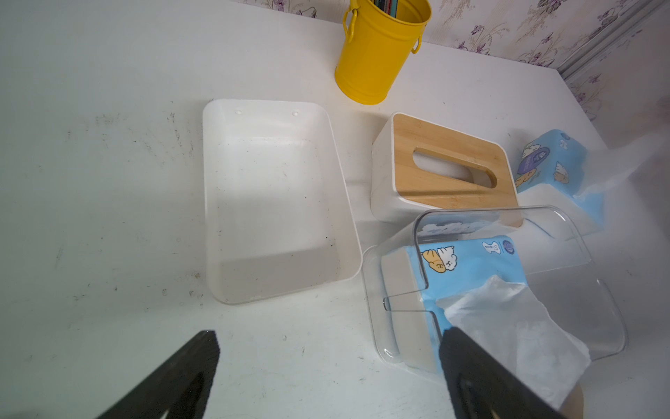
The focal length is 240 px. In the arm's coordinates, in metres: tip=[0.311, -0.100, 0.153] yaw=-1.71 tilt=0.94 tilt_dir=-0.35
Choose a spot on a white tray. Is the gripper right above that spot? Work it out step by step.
White tray: pixel (282, 236)
Spot straight below the gripper: (289, 331)
Offset right in the image ≈ -0.013 m
Offset up in the image ≈ 0.086 m
Image right, in the arm's axes = (cos(yaw), sin(yaw)) = (cos(-1.71), sin(-1.71)) = (-0.139, -0.990)
Image up, in the arm's axes = (-sin(yaw), cos(yaw)) = (0.990, -0.139)
Move = offset right × image right + offset up × image up = -0.013 × (-0.139, -0.990) + 0.086 × (0.990, -0.139) = (0.087, 0.001) m
Goal = tip + move = (0.311, -0.100) + (0.087, 0.001) = (0.398, -0.099) m
Distance to move = √(0.087² + 0.001²) = 0.087 m
Lined up (within 0.02 m)? 0.087 ≥ 0.02, so no
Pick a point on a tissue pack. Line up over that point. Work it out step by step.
Tissue pack: pixel (550, 172)
Spot straight below the gripper: (289, 331)
Offset right in the image ≈ 0.344 m
Offset up in the image ≈ 0.187 m
Image right, in the arm's axes = (cos(yaw), sin(yaw)) = (cos(-1.71), sin(-1.71)) = (-0.139, -0.990)
Image up, in the arm's axes = (-sin(yaw), cos(yaw)) = (0.990, -0.139)
Move = offset right × image right + offset up × image up = 0.344 × (-0.139, -0.990) + 0.187 × (0.990, -0.139) = (0.137, -0.367) m
Goal = tip + move = (0.311, -0.100) + (0.137, -0.367) = (0.448, -0.467) m
Distance to move = √(0.137² + (-0.367)²) = 0.392 m
Lined up before moving (within 0.02 m)? 0.392 ≥ 0.02, so no
